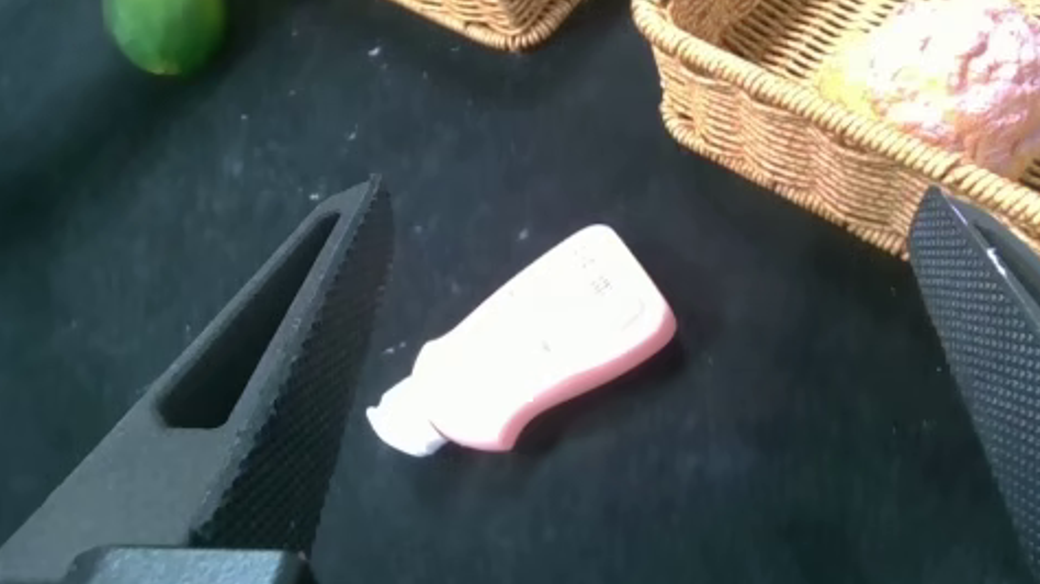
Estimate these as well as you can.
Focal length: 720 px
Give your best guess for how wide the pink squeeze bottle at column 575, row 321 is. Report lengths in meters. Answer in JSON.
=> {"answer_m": 0.045}
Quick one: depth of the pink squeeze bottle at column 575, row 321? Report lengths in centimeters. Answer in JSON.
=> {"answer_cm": 25.5}
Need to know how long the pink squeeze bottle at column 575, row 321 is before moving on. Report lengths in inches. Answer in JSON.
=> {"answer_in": 4.4}
